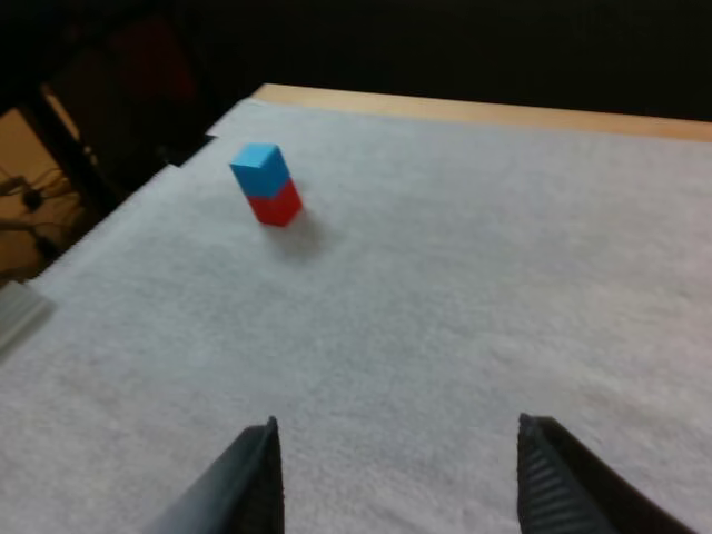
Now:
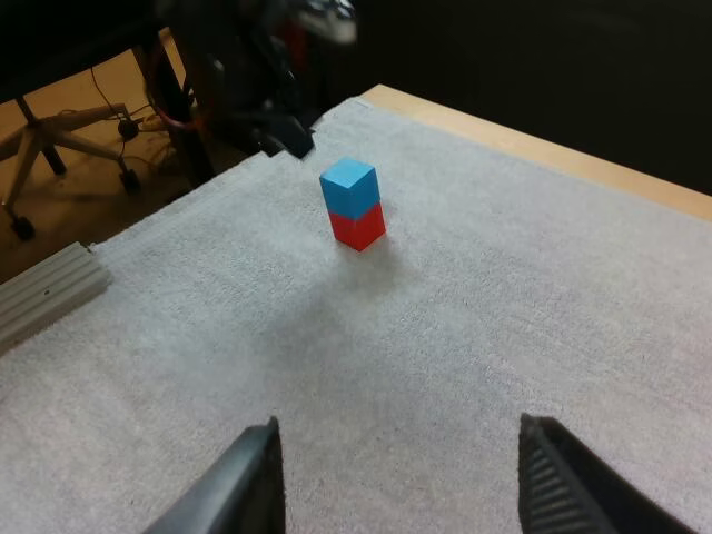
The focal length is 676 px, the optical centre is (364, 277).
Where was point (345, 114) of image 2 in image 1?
[240, 115]
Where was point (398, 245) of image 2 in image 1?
[317, 213]
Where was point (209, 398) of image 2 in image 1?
[175, 382]
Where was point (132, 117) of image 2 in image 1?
[34, 187]
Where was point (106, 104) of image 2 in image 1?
[6, 177]
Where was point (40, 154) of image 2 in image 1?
out of view
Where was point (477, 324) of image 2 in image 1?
[401, 260]
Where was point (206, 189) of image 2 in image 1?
[125, 209]
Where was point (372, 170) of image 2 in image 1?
[277, 148]
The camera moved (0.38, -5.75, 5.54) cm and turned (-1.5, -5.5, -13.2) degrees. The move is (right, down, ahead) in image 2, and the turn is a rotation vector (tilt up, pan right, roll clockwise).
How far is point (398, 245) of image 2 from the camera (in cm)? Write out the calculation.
Match in image 1: (317, 213)
Lens distortion: small
With the camera's turn undone = (317, 213) rotated by (1.5, 5.5, 13.2) degrees = (399, 194)
Shift in y = 194 - 245 = -51 px
Pixels from centre = 194 - 277 = -83 px
Depth = (focal length * move down - pixels from centre * move ahead) / shift = (676 * (-5.75) - (-83) * 5.54) / (-51) = (-3887 - (-459.82)) / (-51) = -3427.18 / (-51) = 67.2 cm
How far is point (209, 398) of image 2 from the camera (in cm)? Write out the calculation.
Match in image 1: (175, 382)
Lens distortion: small
With the camera's turn undone = (175, 382) rotated by (1.5, 5.5, 13.2) degrees = (227, 325)
Shift in y = 325 - 398 = -73 px
Pixels from centre = 325 - 277 = 48 px
Depth = (focal length * move down - pixels from centre * move ahead) / shift = (676 * (-5.75) - 48 * 5.54) / (-73) = (-3887 - 265.92) / (-73) = -4152.92 / (-73) = 56.9 cm
